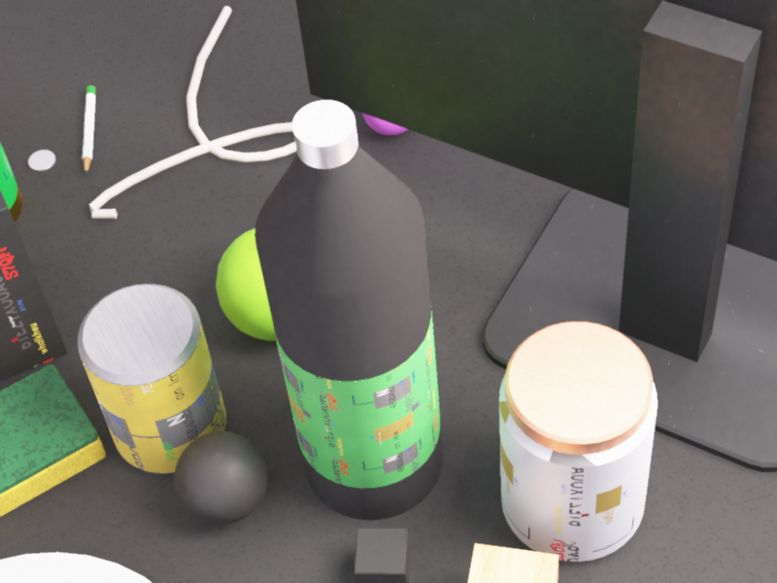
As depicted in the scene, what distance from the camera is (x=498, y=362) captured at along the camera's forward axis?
1026mm

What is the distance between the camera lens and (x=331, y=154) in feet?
2.44

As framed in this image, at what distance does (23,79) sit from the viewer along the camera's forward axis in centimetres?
122.3

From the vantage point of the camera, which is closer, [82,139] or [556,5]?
[556,5]

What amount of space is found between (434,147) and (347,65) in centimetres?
16.2

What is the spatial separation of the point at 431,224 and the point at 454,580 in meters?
0.28

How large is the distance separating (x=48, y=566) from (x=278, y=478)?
0.495 ft

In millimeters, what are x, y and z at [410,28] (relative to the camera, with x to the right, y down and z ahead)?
(13, -159, 947)

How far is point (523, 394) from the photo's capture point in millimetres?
854

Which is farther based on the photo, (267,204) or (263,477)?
(263,477)

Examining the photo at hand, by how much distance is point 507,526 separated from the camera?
959 millimetres

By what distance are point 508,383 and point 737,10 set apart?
23.2cm

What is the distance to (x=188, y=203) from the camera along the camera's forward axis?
1.13 meters

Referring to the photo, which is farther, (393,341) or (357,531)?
(357,531)

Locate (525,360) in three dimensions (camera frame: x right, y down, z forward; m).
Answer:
(0.076, 0.038, 0.867)

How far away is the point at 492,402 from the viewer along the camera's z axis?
1.01 meters

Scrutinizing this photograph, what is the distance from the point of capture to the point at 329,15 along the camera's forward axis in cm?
97.6

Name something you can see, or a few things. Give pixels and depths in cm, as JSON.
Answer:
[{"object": "bottle", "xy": [353, 320], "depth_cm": 80.1}]
